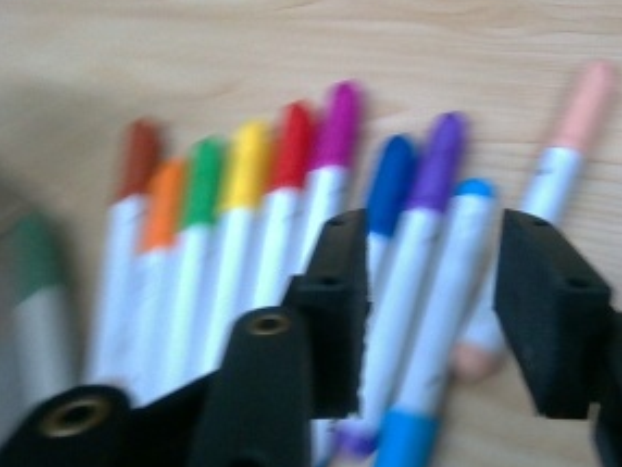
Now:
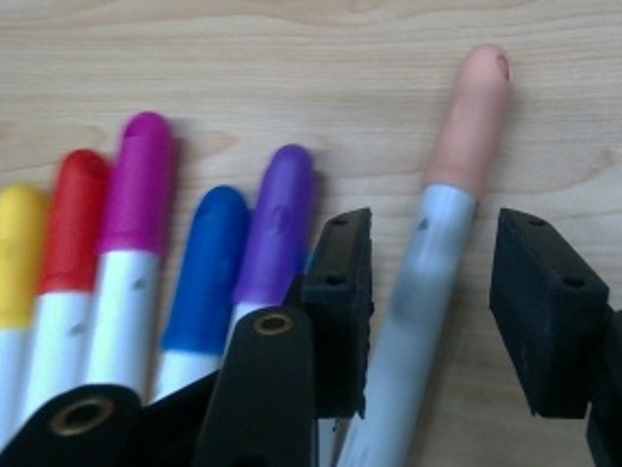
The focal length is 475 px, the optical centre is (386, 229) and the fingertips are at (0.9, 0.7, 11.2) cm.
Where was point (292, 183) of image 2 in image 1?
[452, 138]
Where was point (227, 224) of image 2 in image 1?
[400, 162]
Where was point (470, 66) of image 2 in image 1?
[585, 74]
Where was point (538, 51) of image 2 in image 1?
out of view
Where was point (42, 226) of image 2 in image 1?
[267, 149]
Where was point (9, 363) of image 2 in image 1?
[246, 232]
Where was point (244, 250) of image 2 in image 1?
[410, 181]
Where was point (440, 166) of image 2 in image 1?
[556, 140]
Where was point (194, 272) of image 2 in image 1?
[379, 190]
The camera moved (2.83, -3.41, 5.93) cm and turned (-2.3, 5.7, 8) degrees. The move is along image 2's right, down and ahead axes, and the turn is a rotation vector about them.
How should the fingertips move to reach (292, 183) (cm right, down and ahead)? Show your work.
In image 1: (452, 138)
Lens distortion: small
Without the rotation = (452, 138) rotated by (2.3, -5.7, -8) degrees = (390, 114)
Parallax in x = 390 - 292 = 98 px
Pixels from centre = 390 - 386 = 4 px
Depth = (focal length · move right - pixels from centre · move ahead) / parallax = (475 · 2.83 - 4 · 5.93) / 98 = (1344.25 - 23.72) / 98 = 1320.53 / 98 = 13.5 cm
Right of the camera = (x - centre x) · depth / focal length = (292 - 386) · 13.5 / 475 = -2.7 cm
Down from the camera = (y - centre y) · depth / focal length = (183 - 229) · 13.5 / 475 = -1.3 cm
From the fingertips = (right, down, depth) - fingertips = (-2.7, -1.3, 13.5) - (0.9, 0.7, 11.2) = (-3.6, -2.0, 2.3) cm
Between the fingers? no
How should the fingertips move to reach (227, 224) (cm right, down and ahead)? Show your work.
In image 1: (400, 162)
Lens distortion: small
Without the rotation = (400, 162) rotated by (2.3, -5.7, -8) degrees = (342, 144)
Parallax in x = 342 - 227 = 115 px
Pixels from centre = 342 - 386 = -44 px
Depth = (focal length · move right - pixels from centre · move ahead) / parallax = (475 · 2.83 - (-44) · 5.93) / 115 = (1344.25 - (-260.92)) / 115 = 1605.17 / 115 = 14.0 cm
Right of the camera = (x - centre x) · depth / focal length = (227 - 386) · 14.0 / 475 = -4.7 cm
Down from the camera = (y - centre y) · depth / focal length = (224 - 229) · 14.0 / 475 = -0.1 cm
From the fingertips = (right, down, depth) - fingertips = (-4.7, -0.1, 14.0) - (0.9, 0.7, 11.2) = (-5.6, -0.8, 2.8) cm
Between the fingers? no
